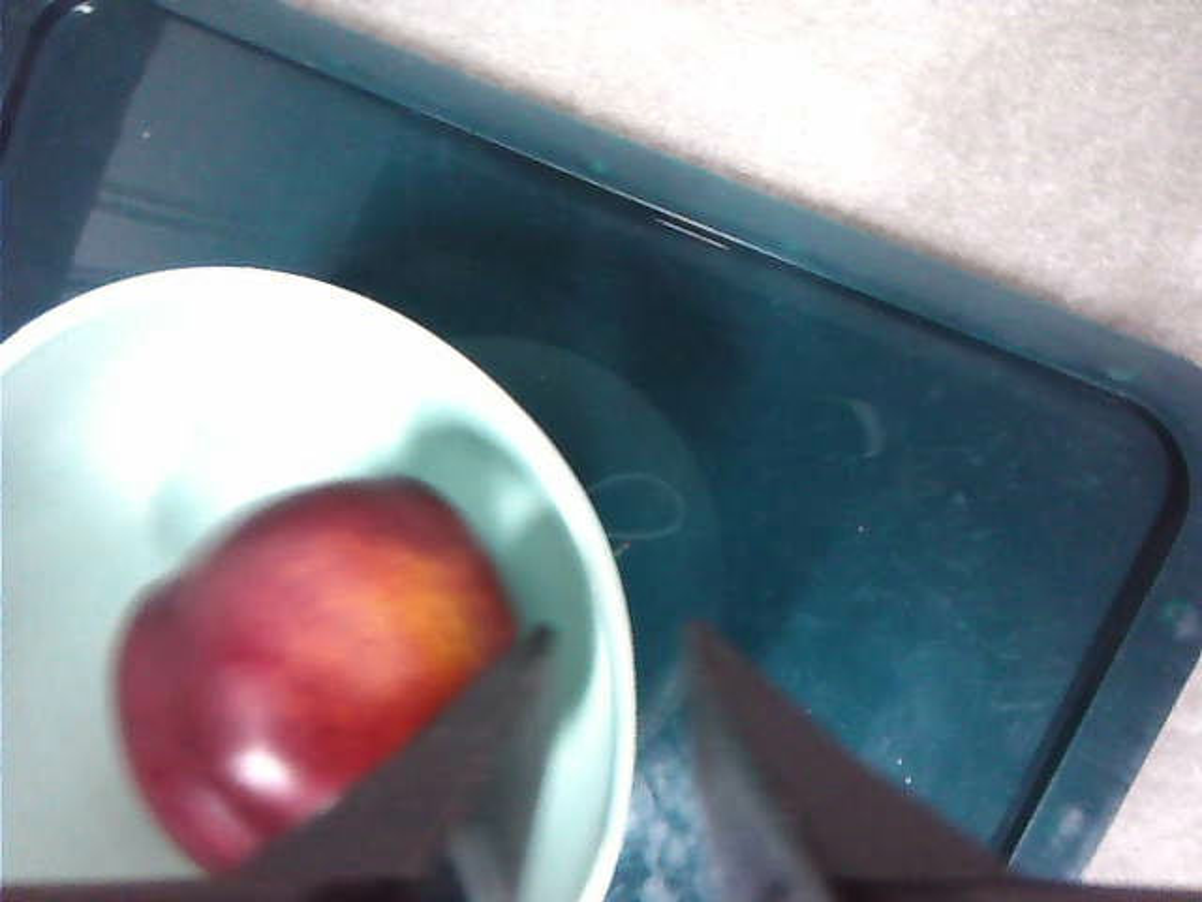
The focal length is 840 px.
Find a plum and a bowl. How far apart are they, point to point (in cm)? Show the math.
Plum: at (310, 649), depth ≈ 11.4 cm
Bowl: at (113, 376), depth ≈ 12.6 cm
Offset in the image plane ≈ 5.0 cm
Depth offset = 12.6 − 11.4 = 1.2 cm
Distance = √(offset in the image plane² + depth offset²) = √(5.0² + 1.2²) = 5.1 cm
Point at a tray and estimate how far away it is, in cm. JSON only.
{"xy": [846, 472], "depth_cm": 15.6}
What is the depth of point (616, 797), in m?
0.108
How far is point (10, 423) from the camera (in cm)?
12.2
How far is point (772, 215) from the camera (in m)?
0.155
